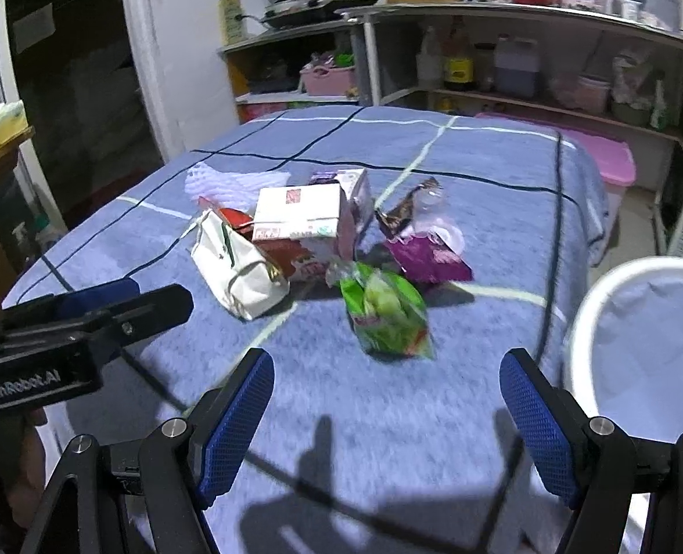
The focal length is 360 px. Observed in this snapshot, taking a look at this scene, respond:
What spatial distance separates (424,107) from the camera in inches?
51.51

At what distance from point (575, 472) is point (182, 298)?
0.526 feet

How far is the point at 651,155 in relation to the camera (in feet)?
2.919

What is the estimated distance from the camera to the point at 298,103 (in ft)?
4.113

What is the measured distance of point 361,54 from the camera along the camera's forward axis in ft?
3.123

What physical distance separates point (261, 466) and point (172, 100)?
148.4cm

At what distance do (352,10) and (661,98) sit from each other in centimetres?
100.4

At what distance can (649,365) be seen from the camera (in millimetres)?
220

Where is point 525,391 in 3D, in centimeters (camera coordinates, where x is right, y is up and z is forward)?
(5.2, -3.4, 8.9)

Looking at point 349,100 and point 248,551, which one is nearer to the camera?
point 248,551

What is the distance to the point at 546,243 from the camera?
23.7cm

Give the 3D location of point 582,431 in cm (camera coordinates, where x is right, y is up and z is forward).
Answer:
(5.6, -3.8, 6.5)

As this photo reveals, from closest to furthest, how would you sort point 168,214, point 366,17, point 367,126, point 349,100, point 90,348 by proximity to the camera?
1. point 90,348
2. point 168,214
3. point 367,126
4. point 366,17
5. point 349,100

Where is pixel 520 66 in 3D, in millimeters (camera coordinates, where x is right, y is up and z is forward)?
(566, 690, 911)

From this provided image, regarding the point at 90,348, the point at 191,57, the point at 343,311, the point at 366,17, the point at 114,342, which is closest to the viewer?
the point at 90,348

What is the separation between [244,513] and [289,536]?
0.024m

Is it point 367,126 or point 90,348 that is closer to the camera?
point 90,348

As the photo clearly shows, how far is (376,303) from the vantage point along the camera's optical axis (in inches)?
6.04

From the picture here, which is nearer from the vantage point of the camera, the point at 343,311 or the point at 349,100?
the point at 343,311

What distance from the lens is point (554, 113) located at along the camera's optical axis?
3.101 ft

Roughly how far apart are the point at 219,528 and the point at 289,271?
0.160m

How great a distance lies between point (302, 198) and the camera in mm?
200

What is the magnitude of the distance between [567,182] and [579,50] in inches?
41.43
